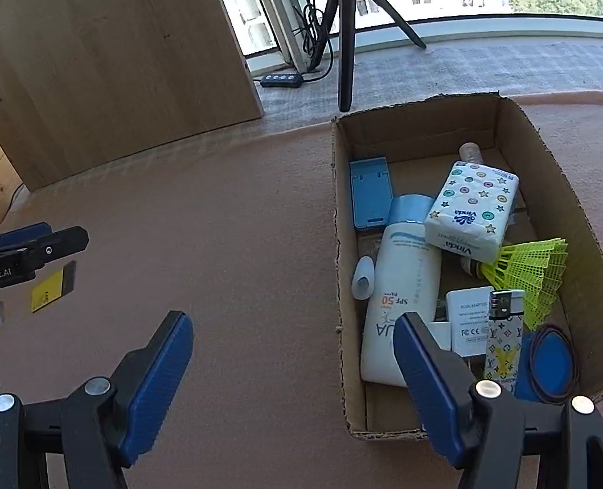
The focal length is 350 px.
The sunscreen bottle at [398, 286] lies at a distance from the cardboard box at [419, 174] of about 0.137 metres.
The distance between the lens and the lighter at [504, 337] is 0.175 metres.
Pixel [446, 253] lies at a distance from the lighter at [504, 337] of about 0.099 metres.
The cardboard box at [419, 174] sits 0.314 metres from the camera.
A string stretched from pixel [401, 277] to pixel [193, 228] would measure 0.234 metres.
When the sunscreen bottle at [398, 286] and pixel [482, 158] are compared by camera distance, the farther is pixel [482, 158].
